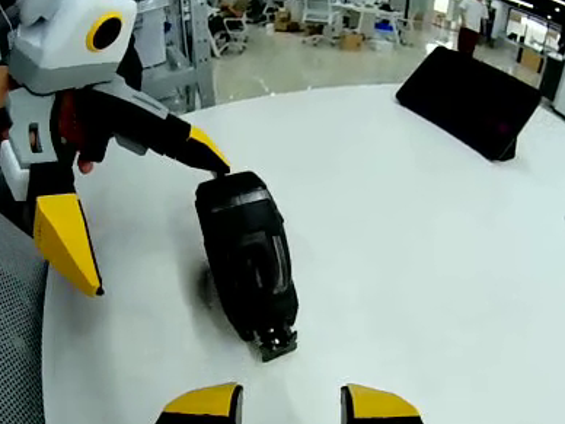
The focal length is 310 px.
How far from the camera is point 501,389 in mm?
149

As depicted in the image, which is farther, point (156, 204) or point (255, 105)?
point (255, 105)

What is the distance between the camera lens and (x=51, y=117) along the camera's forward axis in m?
0.135

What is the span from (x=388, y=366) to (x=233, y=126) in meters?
0.374

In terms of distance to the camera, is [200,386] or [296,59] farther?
[296,59]

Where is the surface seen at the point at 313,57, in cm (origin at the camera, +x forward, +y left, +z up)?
(329.6, -35.3, 182.0)

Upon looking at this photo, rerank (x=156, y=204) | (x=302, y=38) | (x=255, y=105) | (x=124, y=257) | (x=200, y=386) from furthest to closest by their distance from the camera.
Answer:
(x=302, y=38)
(x=255, y=105)
(x=156, y=204)
(x=124, y=257)
(x=200, y=386)

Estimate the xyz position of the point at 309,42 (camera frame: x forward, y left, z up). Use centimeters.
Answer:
(387.4, -35.9, 238.6)

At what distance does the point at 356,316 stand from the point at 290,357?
5.5 cm

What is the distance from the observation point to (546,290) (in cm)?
20.3

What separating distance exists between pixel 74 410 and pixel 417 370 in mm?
238

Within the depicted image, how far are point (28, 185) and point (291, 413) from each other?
190mm

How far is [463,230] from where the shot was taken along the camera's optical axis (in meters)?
0.260

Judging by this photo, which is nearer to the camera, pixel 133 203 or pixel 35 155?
pixel 35 155

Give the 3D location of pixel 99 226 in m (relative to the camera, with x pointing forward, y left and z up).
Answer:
(0.285, 0.193, -0.013)

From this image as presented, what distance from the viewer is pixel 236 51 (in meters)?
3.583

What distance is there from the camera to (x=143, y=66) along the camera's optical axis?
3.180 feet

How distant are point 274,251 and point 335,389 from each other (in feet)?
0.312

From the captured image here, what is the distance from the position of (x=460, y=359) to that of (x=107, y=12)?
0.313 meters

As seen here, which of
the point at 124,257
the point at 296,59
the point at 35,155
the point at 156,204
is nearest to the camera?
the point at 35,155

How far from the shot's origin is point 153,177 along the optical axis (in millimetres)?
348

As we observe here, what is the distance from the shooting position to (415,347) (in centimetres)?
18.2

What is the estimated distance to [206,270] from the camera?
24.3 centimetres
